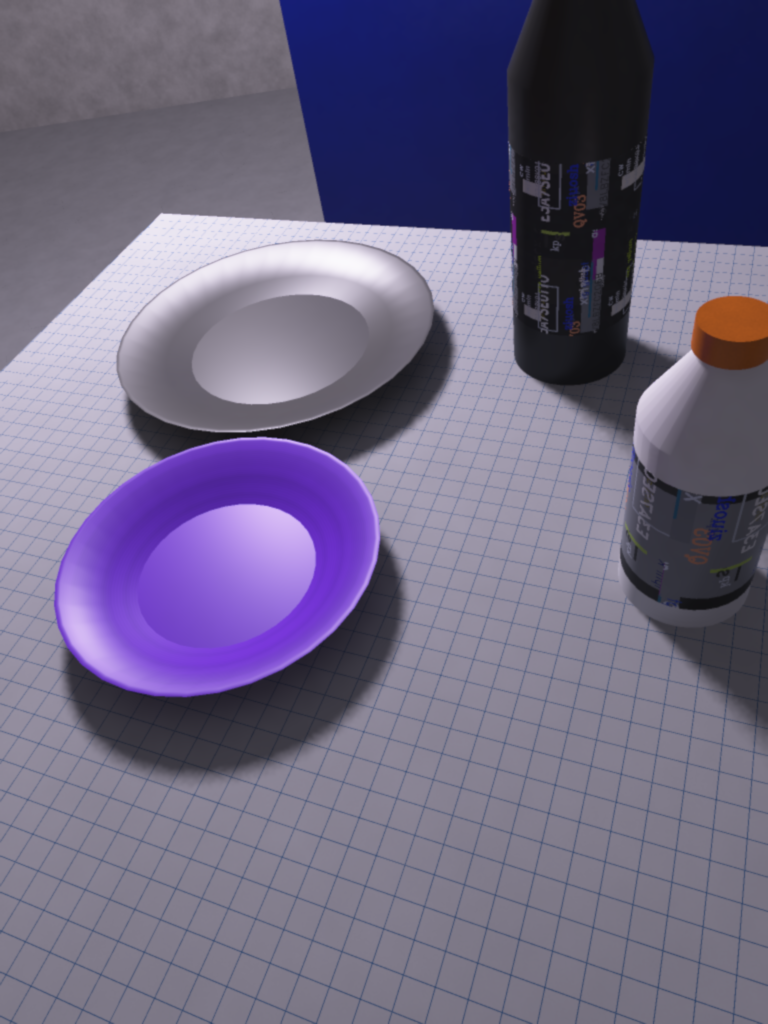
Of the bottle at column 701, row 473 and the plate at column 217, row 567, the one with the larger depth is the plate.
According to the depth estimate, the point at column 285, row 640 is 0.416 metres from the camera.
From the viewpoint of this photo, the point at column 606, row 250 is 0.469 metres away.
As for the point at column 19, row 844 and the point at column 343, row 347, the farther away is the point at column 343, row 347.
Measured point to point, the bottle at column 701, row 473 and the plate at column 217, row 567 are 0.269 metres apart.
